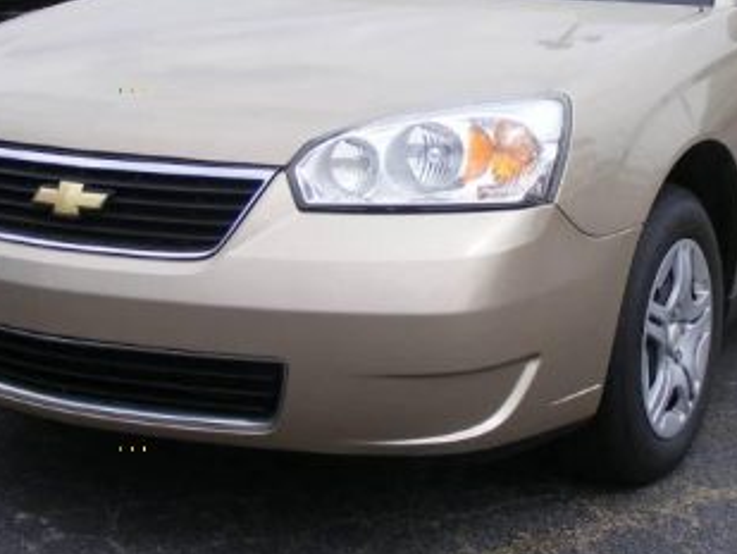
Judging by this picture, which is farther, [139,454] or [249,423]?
[139,454]

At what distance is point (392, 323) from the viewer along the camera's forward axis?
315 cm

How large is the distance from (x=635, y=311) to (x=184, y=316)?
1031mm

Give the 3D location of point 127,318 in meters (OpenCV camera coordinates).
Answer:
(-0.48, 0.08, 3.25)

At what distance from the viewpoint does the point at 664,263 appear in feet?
12.3

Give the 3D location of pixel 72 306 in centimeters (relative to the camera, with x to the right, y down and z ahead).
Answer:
(-59, 6, 329)

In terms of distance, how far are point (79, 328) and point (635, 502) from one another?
1366 millimetres

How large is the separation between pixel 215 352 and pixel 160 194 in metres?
0.34

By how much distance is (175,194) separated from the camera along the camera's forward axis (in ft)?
10.8

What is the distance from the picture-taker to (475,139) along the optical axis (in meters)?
3.30

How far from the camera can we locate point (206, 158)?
328 centimetres

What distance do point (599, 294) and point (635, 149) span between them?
0.35 m

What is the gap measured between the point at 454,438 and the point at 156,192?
782 millimetres

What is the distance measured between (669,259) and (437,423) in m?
0.81

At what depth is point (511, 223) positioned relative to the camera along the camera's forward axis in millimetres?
3228

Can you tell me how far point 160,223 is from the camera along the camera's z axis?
129 inches

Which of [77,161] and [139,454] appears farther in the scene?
[139,454]

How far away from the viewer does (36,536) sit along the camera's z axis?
3626 mm

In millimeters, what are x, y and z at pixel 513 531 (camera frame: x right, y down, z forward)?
(323, 563, 3643)

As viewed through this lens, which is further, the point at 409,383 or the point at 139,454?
the point at 139,454

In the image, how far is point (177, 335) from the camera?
3.23 m
